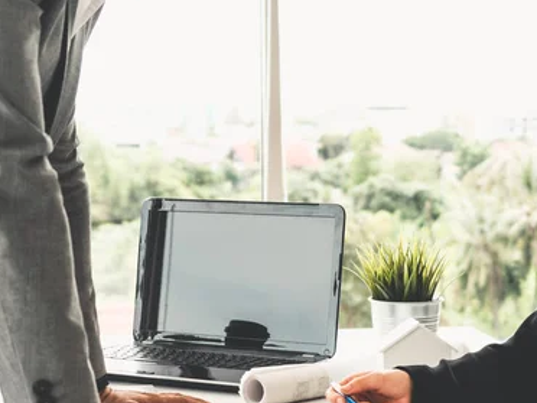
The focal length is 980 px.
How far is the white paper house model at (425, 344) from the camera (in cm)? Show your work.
Endpoints: (380, 358), (461, 352)
True size ~ 13.3 cm
Size in pixels = sqrt((461 - 380)**2 + (358 - 352)**2) = 81 px
Depth = focal length * true size / size in pixels = 980 * 13.3 / 81 = 160.9 cm
